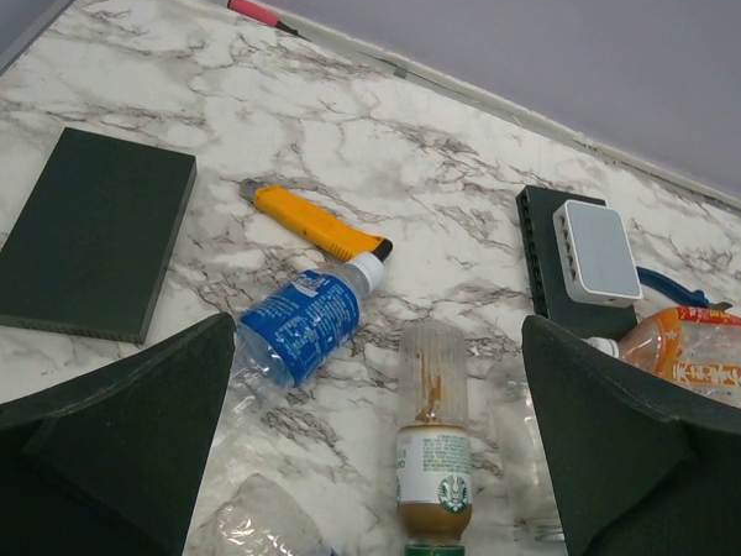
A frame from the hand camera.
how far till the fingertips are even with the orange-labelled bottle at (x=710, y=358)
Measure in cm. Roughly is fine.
14 centimetres
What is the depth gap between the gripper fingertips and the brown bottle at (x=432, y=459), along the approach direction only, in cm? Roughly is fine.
3 centimetres
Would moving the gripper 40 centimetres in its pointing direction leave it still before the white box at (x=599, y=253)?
No
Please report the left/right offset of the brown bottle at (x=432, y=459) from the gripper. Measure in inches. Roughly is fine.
Right: 1 inch
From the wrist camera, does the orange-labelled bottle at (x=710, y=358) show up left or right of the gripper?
Right
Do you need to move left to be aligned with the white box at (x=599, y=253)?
No
